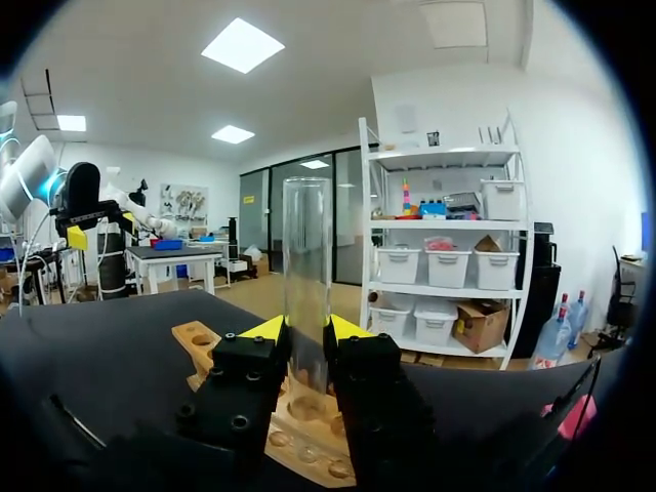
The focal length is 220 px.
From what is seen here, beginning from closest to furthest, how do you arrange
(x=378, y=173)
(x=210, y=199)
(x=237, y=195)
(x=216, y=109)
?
(x=378, y=173), (x=216, y=109), (x=210, y=199), (x=237, y=195)

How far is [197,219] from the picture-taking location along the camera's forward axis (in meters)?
4.70

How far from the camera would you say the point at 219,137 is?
3.69 m

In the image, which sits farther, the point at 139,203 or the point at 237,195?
the point at 237,195

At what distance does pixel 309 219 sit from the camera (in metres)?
0.10

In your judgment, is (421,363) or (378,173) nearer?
(421,363)

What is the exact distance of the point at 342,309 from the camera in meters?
2.48

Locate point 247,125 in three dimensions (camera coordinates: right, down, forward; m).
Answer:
(-1.197, -2.016, 3.367)

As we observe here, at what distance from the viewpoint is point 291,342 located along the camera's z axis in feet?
0.33

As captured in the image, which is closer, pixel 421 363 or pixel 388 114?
pixel 421 363

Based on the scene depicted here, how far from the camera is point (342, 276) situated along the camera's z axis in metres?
3.62

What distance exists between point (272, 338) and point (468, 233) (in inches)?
70.73

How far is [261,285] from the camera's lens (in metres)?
3.45

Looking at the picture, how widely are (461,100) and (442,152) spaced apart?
2.692 feet

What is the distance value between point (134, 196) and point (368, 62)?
388.0cm

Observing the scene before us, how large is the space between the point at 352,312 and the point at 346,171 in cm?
224.7

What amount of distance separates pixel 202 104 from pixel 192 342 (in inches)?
137.46

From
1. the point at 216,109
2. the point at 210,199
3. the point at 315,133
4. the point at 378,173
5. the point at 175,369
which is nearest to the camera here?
the point at 175,369

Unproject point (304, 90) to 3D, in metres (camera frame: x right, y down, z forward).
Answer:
(-0.124, -1.879, 2.293)

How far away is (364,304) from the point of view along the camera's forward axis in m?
1.46

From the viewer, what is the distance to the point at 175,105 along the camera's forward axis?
2310mm

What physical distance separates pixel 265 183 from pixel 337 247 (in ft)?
7.49

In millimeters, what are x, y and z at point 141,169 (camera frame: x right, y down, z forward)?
(-3982, -1590, 3636)
